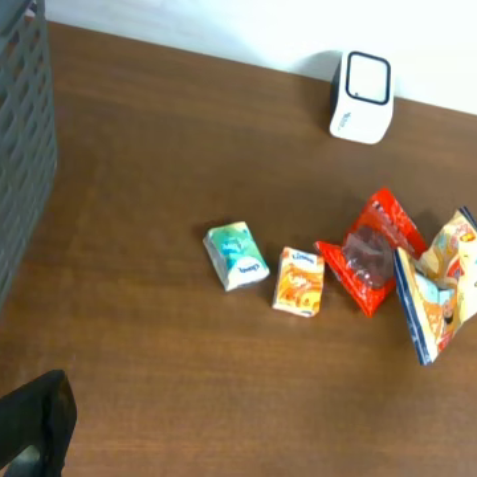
> I'm trying to figure out the layout here. Is the white barcode scanner on the left or the right of the yellow chip bag at <451, 282> in the photo?
left
> Is the white barcode scanner too wide for the jaws at an opening of 20 centimetres? Return a boolean.
false
> If the robot picked up the white barcode scanner and carried it over to the yellow chip bag at <451, 282>, would it move up or down in the image?
down
> With respect to the red bag at <383, 231>, does the white barcode scanner appear down or up in the frame?
up
> Is it left or right that the red bag at <383, 231> needs to move in order to be horizontally centred in the image?
left
